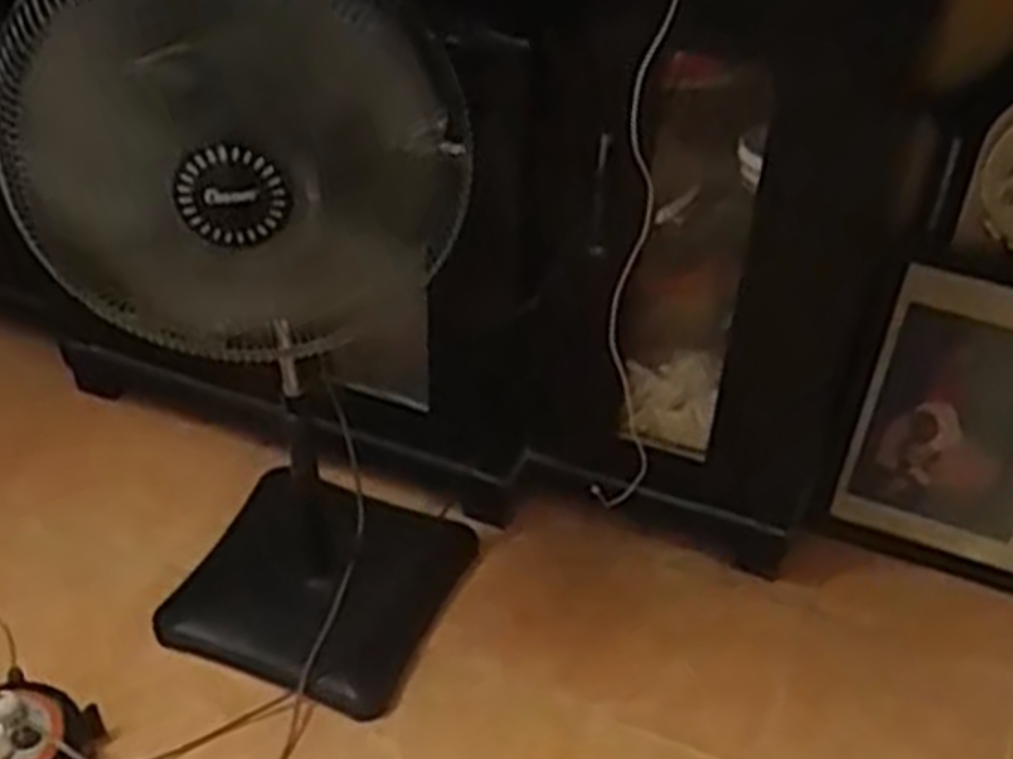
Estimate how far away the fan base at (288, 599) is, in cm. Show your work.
Opposite edges: (153, 631), (477, 539)
Real size ≈ 47.4 cm
Apparent size = √((477 - 153)² + (631 - 539)²) = 337 px
Focal length ≈ 1300 px
Depth = focal length × real size / apparent size = 1300 × 47.4 / 337 = 182.8 cm
